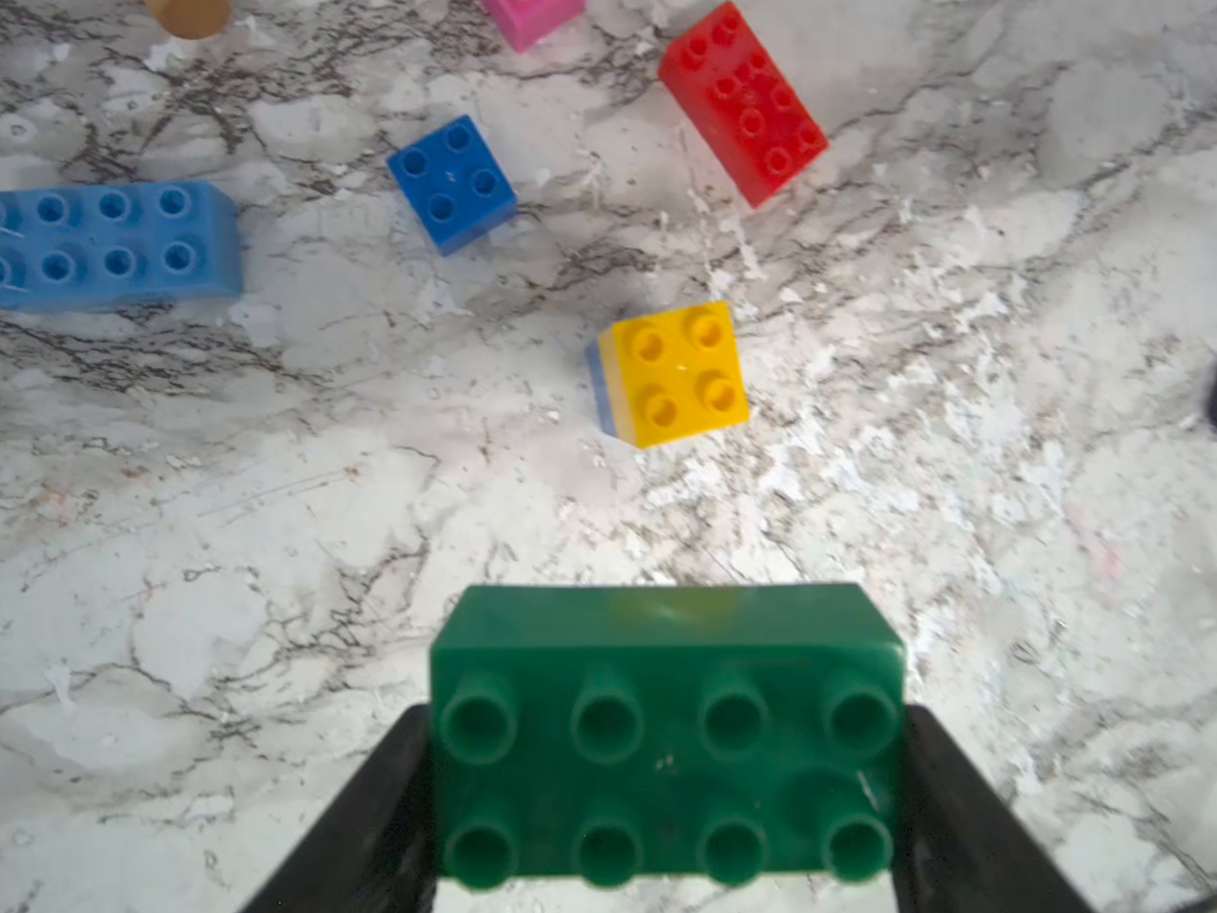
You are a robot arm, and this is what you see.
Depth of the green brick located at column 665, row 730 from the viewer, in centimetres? 8.1 cm
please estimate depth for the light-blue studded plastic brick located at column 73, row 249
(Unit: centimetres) 19.6 cm
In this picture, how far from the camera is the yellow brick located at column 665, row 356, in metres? 0.174 m
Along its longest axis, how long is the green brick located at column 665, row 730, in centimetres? 5.6 cm
